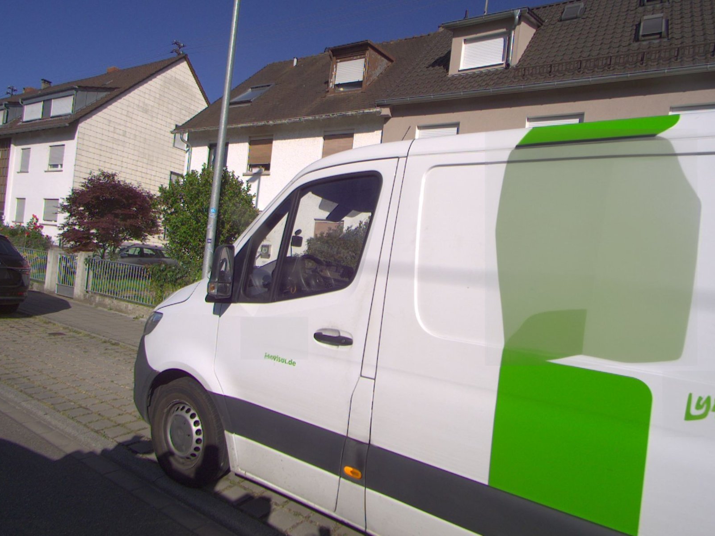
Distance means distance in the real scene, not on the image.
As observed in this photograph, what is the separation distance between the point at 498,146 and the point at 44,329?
7.67 metres

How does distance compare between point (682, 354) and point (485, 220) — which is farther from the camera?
point (485, 220)

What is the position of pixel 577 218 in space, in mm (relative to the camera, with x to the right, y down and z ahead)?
(885, -190, 1799)

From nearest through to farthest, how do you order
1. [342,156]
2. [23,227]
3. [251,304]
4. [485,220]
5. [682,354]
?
[682,354] < [485,220] < [342,156] < [251,304] < [23,227]

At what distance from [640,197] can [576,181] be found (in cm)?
23

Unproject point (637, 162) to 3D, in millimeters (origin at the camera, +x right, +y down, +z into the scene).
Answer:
(1092, -394, 1757)

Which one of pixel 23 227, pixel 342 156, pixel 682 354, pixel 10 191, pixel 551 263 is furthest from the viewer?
pixel 10 191

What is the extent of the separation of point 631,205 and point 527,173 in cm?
42

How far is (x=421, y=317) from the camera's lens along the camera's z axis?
2.06 m

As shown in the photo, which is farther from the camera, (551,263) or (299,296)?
(299,296)

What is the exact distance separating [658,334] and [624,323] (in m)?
0.12

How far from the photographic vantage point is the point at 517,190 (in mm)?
1964

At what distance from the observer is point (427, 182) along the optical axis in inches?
85.5

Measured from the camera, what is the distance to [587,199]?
5.93 feet

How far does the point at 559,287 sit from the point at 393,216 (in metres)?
0.83

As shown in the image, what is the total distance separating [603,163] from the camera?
5.92 feet

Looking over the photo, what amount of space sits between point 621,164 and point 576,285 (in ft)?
1.60

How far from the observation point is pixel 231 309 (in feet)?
8.86

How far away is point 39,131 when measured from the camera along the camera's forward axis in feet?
78.5

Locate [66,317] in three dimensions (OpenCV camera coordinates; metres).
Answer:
(-5.43, 0.89, 8.10)

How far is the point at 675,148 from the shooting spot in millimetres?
1679

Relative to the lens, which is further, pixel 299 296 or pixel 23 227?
pixel 23 227

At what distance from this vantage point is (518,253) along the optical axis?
75.7 inches
